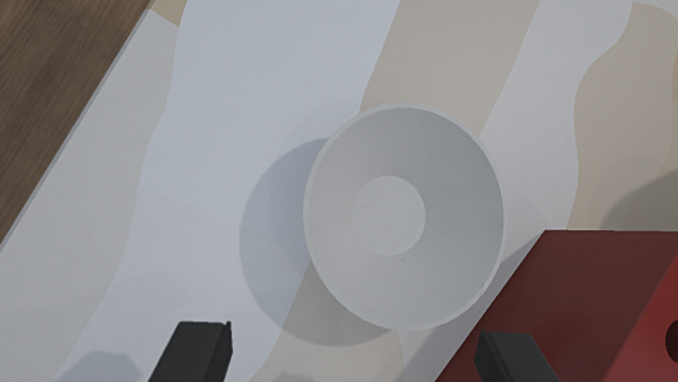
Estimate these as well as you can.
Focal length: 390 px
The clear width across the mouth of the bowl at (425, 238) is 0.077 meters.
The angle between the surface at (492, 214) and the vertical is 46 degrees.
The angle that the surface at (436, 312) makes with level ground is 45 degrees.
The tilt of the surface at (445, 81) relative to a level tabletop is 0 degrees.
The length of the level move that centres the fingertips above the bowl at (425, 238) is 0.046 meters.
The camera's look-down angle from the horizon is 72 degrees.
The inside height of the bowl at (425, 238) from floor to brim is 0.020 meters.
